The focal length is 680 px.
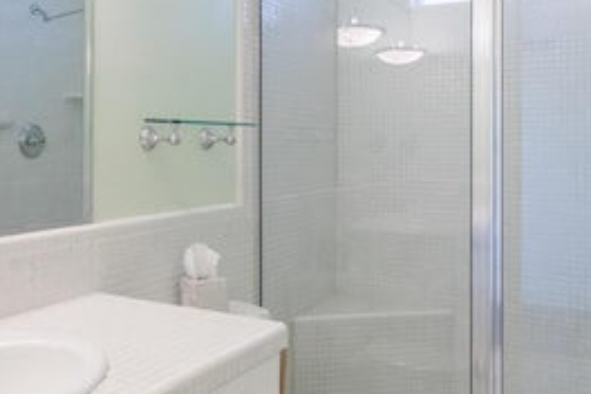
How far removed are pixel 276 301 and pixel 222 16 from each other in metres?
1.05

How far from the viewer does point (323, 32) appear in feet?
8.48

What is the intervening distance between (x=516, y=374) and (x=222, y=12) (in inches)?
59.8

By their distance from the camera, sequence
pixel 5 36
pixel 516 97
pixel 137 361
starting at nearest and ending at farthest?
1. pixel 137 361
2. pixel 5 36
3. pixel 516 97

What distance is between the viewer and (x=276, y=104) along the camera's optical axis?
2551 mm

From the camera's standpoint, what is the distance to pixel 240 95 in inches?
95.6

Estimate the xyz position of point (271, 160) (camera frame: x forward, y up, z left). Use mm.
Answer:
(2544, 140, 99)

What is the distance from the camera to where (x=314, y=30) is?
8.50ft

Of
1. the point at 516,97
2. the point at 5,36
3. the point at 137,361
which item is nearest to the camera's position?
the point at 137,361

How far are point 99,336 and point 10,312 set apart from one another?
0.27m

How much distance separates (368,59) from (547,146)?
0.65 m

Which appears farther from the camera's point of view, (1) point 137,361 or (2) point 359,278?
(2) point 359,278

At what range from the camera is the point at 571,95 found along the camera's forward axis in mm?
2320

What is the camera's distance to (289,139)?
256 cm

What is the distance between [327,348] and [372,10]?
1.24 meters

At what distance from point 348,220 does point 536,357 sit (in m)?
0.74

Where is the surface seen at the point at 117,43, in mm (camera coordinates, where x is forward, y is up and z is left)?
(1784, 417, 485)

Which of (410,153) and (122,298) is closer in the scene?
(122,298)

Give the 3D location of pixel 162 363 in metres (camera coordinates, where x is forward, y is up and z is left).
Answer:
(1.17, -0.29, 0.23)

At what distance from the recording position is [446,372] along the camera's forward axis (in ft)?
8.05

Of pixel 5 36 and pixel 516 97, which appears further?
pixel 516 97

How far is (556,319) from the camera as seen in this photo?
2.41 m

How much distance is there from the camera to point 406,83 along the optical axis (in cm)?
245
